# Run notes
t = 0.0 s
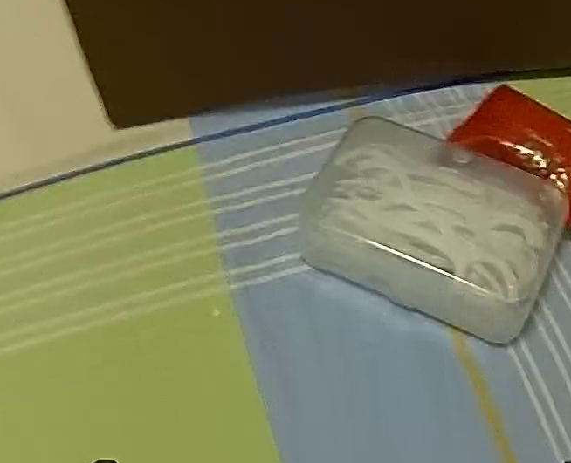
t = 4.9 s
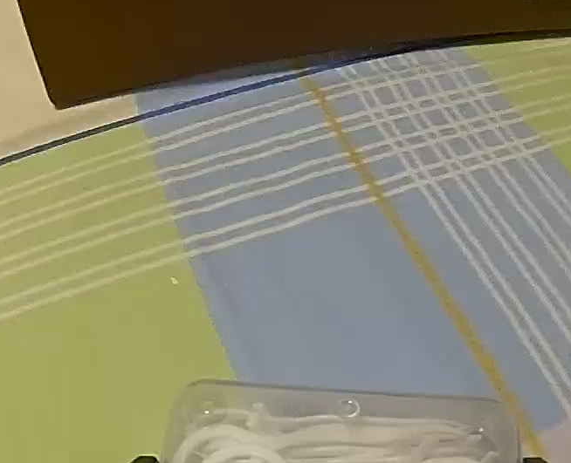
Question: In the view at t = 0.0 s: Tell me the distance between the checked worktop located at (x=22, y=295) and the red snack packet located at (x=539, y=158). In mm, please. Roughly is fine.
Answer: Straight-line distance, the checked worktop located at (x=22, y=295) to the red snack packet located at (x=539, y=158): 203 mm.

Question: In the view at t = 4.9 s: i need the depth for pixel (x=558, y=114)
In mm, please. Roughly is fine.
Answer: The picture puts pixel (x=558, y=114) at a depth of 254 mm.

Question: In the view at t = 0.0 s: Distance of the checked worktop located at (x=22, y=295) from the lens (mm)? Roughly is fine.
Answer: The distance from the camera to the checked worktop located at (x=22, y=295) is 238 mm.

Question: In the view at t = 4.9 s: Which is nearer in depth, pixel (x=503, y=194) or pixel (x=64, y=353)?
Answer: Of pixel (x=503, y=194) and pixel (x=64, y=353), the camera is closer to pixel (x=64, y=353).

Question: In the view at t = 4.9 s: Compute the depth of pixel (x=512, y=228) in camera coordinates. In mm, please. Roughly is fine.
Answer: The distance from the camera to pixel (x=512, y=228) is 217 mm.

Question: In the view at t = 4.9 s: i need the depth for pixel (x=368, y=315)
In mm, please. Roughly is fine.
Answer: Pixel (x=368, y=315) sits 198 mm from the camera.

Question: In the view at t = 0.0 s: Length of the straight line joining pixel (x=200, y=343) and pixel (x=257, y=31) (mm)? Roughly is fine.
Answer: The straight-line distance between pixel (x=200, y=343) and pixel (x=257, y=31) is 119 mm.

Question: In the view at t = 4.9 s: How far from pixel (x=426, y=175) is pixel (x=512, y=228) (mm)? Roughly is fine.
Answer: The straight-line distance between pixel (x=512, y=228) and pixel (x=426, y=175) is 37 mm.

